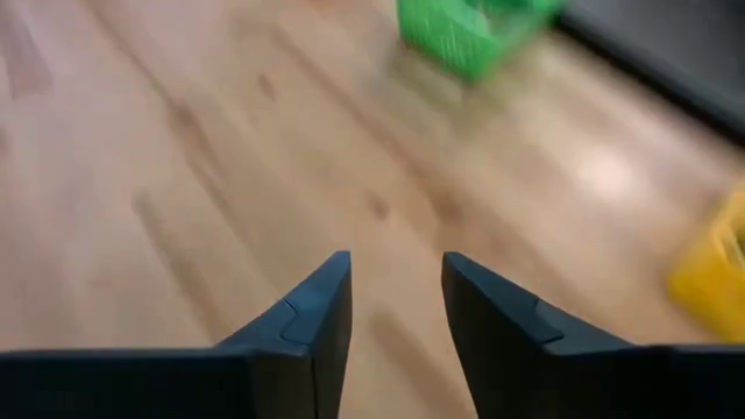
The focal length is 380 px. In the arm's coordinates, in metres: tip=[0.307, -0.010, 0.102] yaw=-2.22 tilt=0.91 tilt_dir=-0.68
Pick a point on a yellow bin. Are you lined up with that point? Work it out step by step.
Yellow bin: pixel (707, 279)
Where the gripper would land if lowered straight down: (384, 354)
Error right in the picture ≈ 0.180 m
Error up in the picture ≈ 0.036 m
Picture right, in the arm's axes = (cos(yaw), sin(yaw)) = (cos(-2.22), sin(-2.22)) = (-0.605, -0.797)
Picture up, in the arm's axes = (-sin(yaw), cos(yaw)) = (0.797, -0.605)
Move = error right × picture right + error up × picture up = 0.180 × (-0.605, -0.797) + 0.036 × (0.797, -0.605) = (-0.080, -0.165) m
Target = tip + move = (0.307, -0.010) + (-0.080, -0.165) = (0.227, -0.175) m
Length of the move = √((-0.080)² + (-0.165)²) = 0.183 m
Lined up (within 0.02 m)? 0.183 ≥ 0.02, so no
